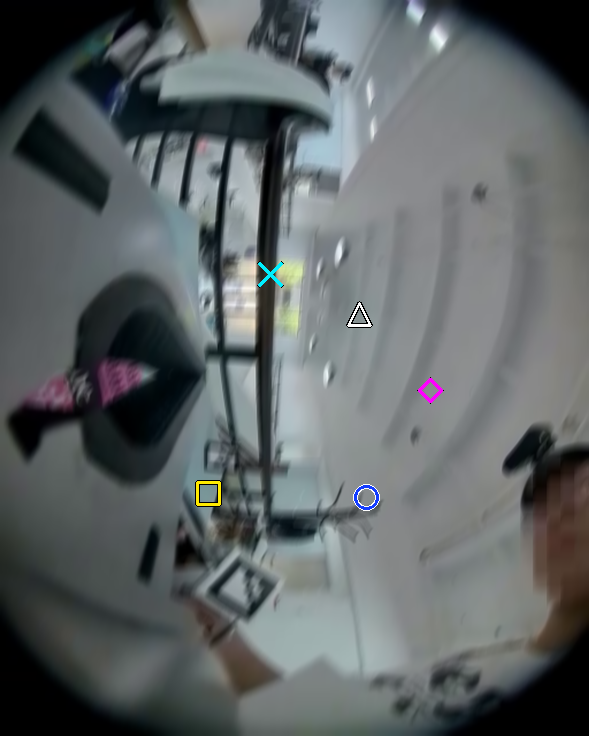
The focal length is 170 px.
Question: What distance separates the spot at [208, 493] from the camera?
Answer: By my estimate, the spot at [208, 493] is 0.66 m from the camera.

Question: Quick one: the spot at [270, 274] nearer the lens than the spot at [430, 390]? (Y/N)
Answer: Y

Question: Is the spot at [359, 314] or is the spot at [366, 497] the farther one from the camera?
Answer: Between the spot at [359, 314] and the spot at [366, 497], the one lying at greater depth is the spot at [359, 314].

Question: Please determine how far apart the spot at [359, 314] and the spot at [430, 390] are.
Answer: In the real scene, the spot at [359, 314] and the spot at [430, 390] are separated by 3.31 m, point to point.

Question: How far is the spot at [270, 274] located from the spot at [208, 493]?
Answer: The distance of the spot at [270, 274] from the spot at [208, 493] is about 1.01 m.

